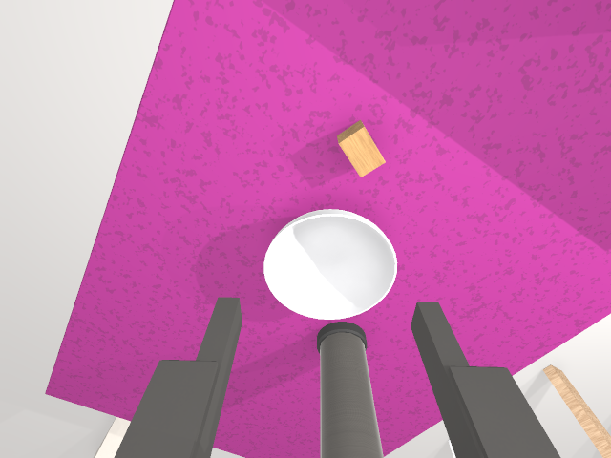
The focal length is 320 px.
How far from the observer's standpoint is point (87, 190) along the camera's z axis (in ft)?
3.82

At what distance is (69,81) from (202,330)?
3.031ft

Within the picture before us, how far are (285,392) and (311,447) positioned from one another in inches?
9.26

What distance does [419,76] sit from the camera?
36.0 centimetres

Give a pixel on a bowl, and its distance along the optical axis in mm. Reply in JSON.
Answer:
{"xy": [330, 264], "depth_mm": 494}

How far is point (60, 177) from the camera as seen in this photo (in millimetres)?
1142

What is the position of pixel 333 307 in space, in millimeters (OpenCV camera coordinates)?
(43, 119, 481)

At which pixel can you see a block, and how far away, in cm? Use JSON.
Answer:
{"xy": [360, 149], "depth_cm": 36.9}

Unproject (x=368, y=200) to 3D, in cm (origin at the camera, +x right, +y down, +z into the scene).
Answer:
(8.7, -3.9, 44.1)

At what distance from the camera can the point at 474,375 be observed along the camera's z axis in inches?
4.01

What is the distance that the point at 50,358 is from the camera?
5.475 ft

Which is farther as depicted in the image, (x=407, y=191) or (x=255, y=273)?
(x=255, y=273)

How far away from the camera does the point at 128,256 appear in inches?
19.71

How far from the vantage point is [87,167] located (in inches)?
44.04

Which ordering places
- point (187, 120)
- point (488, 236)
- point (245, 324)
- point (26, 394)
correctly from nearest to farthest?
point (187, 120)
point (488, 236)
point (245, 324)
point (26, 394)

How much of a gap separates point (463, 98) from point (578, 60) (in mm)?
121

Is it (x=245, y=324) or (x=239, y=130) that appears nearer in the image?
(x=239, y=130)

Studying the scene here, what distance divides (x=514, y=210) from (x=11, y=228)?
166.7 cm

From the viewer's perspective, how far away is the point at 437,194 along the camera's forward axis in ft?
1.42
